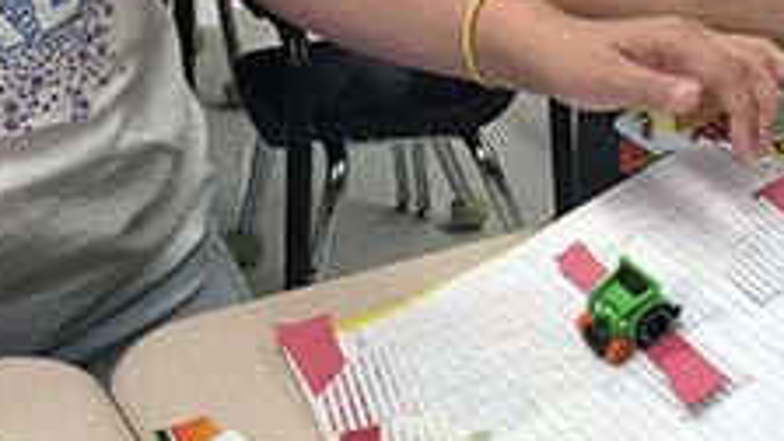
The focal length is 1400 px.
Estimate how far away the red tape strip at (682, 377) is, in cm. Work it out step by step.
Edges: (663, 337), (714, 402)
Real size ≈ 4.1 cm
Size in the image = √((714 - 663)² + (402 - 337)²) = 83 px
Distance = focal length × real size / size in the image = 1400 × 4.1 / 83 = 69.2 cm
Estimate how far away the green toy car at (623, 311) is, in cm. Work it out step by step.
Edges: (591, 351), (659, 283)
Real size ≈ 4.9 cm
Size in the image = √((659 - 591)² + (351 - 283)²) = 96 px
Distance = focal length × real size / size in the image = 1400 × 4.9 / 96 = 71.5 cm
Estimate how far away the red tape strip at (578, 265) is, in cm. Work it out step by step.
Edges: (560, 253), (594, 288)
Real size ≈ 2.7 cm
Size in the image = √((594 - 560)² + (288 - 253)²) = 49 px
Distance = focal length × real size / size in the image = 1400 × 2.7 / 49 = 77.1 cm
